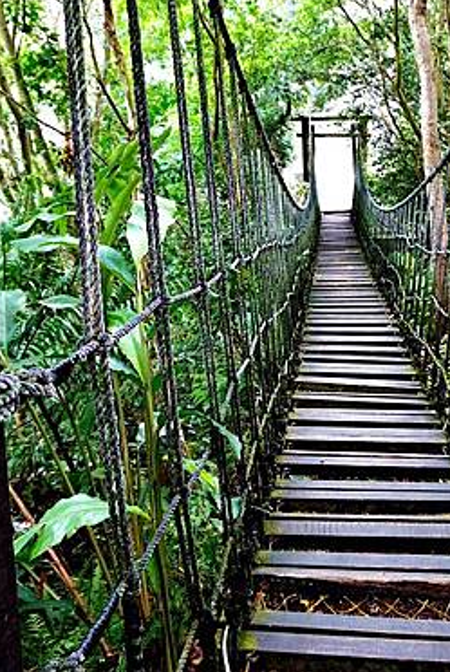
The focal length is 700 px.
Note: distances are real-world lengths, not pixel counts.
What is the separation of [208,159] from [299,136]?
1305 centimetres

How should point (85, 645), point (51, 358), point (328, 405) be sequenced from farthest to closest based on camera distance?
point (328, 405) > point (51, 358) > point (85, 645)

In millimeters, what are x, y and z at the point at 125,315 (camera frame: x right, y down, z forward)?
(-167, -35, 1199)

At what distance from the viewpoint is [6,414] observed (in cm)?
47

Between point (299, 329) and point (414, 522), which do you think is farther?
point (299, 329)

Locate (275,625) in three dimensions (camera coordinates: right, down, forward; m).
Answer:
(0.12, 0.69, 1.66)

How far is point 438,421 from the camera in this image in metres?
2.89

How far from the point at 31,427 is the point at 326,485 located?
3.24 feet

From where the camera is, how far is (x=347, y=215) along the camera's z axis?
1505cm

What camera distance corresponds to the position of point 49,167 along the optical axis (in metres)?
3.53

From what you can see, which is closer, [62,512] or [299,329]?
[62,512]

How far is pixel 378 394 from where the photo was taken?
3353 mm

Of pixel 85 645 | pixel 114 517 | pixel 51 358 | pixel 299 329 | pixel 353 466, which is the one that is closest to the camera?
pixel 85 645

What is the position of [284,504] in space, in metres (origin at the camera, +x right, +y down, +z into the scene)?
(0.20, 0.56, 2.31)

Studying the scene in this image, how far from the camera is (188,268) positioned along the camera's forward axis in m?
3.11

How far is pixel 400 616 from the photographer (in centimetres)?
188

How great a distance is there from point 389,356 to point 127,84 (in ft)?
6.66

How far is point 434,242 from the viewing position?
4373 millimetres

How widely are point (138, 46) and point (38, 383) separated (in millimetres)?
499

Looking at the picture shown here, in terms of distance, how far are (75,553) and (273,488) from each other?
68 cm

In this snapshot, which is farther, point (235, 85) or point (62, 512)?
point (235, 85)

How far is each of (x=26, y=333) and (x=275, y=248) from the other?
1.61 meters

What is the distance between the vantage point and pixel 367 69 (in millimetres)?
9220
